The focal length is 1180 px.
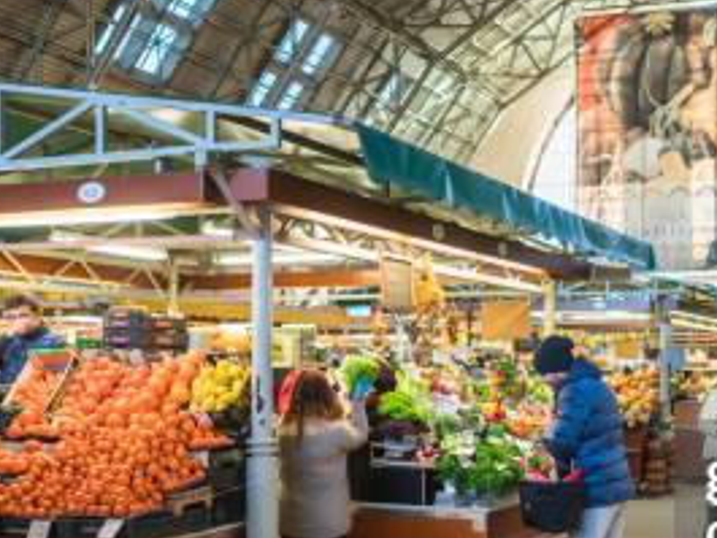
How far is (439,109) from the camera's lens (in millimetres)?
30476

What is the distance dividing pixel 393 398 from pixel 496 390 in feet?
9.03

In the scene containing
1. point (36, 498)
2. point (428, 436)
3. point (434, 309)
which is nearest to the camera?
point (36, 498)

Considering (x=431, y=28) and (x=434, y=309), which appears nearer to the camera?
(x=434, y=309)

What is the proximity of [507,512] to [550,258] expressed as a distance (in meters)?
3.00

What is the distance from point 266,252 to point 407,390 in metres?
1.80

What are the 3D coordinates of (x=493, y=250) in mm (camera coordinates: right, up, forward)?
(931, 130, 8055)

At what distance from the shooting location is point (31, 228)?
8053 mm

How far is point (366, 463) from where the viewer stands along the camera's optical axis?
21.5ft

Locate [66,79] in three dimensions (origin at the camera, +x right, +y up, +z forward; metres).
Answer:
(-4.67, 3.06, 20.17)

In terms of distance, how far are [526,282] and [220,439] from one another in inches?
214

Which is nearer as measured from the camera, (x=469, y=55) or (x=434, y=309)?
(x=434, y=309)

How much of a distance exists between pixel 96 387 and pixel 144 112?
144cm

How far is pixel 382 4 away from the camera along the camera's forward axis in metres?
25.1

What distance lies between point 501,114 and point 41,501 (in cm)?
2863

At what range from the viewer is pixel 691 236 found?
85.4ft

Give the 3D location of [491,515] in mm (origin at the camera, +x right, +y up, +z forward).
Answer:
(722, -1344, 6354)

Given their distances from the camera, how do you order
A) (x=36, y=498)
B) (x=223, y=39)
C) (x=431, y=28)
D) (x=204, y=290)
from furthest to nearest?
(x=431, y=28)
(x=223, y=39)
(x=204, y=290)
(x=36, y=498)

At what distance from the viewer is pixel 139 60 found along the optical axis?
69.6ft

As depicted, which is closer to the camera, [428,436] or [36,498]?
[36,498]

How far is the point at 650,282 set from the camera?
1270 centimetres

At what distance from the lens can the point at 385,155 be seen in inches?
227

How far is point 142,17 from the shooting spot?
815 inches
